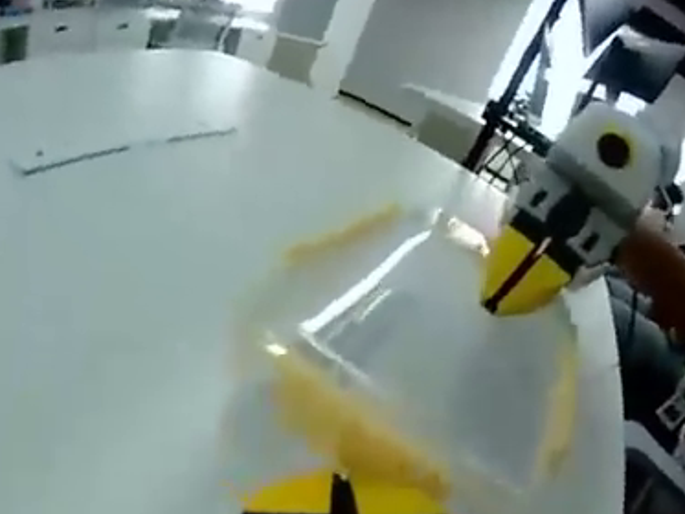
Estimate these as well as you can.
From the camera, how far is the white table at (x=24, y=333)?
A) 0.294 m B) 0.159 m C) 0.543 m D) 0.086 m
B
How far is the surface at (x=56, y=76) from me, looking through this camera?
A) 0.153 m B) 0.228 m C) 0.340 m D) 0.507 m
D
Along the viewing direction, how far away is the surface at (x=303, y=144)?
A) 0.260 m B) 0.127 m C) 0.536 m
C
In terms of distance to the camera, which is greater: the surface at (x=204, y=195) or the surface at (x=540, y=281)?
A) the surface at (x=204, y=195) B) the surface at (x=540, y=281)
A
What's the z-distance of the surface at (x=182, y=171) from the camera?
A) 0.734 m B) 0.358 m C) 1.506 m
B
